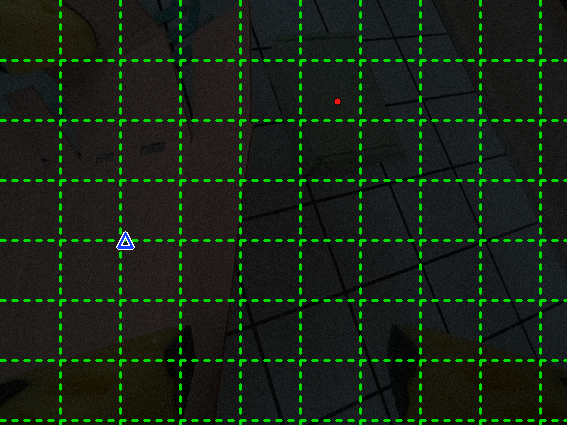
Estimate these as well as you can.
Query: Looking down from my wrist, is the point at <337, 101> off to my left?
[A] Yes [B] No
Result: B
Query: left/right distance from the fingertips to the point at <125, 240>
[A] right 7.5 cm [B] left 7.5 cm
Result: B
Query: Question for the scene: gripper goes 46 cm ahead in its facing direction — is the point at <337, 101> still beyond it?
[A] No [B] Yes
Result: A
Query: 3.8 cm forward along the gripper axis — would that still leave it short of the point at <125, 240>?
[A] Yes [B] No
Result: A
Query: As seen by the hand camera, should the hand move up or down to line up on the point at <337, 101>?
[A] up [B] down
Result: A
